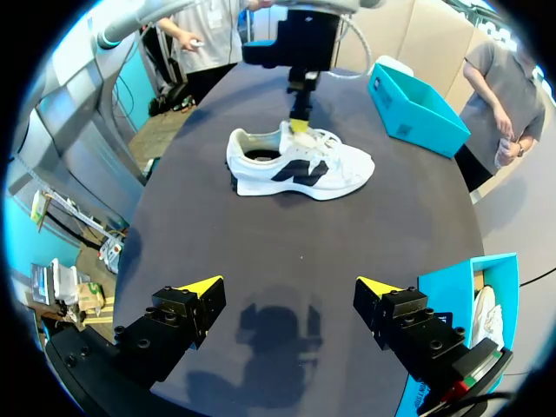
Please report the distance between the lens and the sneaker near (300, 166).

approx. 296 mm

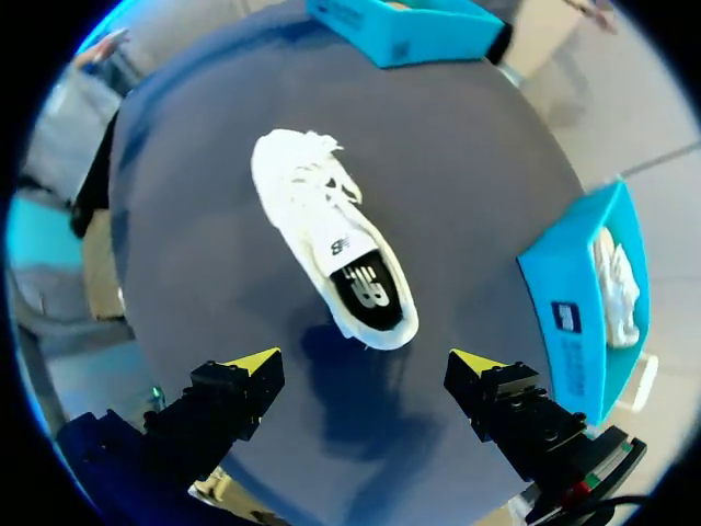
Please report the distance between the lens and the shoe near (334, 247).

approx. 190 mm

